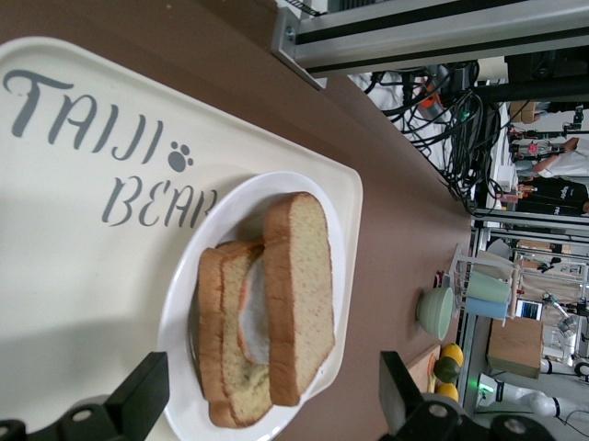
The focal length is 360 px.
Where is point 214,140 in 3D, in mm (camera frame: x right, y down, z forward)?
(-60, -61, 258)

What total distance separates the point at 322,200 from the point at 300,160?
0.148ft

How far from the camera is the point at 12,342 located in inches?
6.64

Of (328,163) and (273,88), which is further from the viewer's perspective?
(328,163)

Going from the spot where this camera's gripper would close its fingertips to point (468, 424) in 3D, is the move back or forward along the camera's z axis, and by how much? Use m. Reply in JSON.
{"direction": "back", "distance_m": 0.062}

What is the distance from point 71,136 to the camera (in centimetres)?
18.0

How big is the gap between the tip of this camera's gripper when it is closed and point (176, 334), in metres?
0.093

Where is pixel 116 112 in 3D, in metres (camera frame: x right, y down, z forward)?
(-0.101, -0.063, 0.197)

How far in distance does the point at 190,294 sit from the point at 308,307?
0.084 meters

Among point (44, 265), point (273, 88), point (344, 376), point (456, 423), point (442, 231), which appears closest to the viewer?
point (456, 423)

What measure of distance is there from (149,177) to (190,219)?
0.043m

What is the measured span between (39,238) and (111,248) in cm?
3.7

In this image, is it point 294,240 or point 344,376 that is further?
point 344,376

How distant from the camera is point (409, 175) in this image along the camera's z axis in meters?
0.644

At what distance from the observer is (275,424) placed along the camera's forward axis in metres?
0.313

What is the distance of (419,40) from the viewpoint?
255mm

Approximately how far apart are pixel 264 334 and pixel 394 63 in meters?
0.240

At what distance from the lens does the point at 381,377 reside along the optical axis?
147 millimetres

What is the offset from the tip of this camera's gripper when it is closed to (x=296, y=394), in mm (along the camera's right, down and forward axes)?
(10, 54, 77)

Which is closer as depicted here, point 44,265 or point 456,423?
point 456,423

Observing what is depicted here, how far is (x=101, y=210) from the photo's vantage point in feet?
0.646

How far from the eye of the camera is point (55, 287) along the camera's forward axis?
182mm

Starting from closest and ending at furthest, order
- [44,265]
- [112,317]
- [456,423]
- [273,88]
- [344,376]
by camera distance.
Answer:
1. [456,423]
2. [44,265]
3. [112,317]
4. [273,88]
5. [344,376]

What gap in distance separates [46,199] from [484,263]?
3.602ft

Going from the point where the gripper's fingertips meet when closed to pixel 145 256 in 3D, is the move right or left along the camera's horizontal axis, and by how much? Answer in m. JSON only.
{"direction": "left", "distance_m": 0.085}

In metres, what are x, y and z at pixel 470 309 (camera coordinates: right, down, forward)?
(0.519, 0.253, 1.062)

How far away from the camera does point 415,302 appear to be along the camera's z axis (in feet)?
2.539
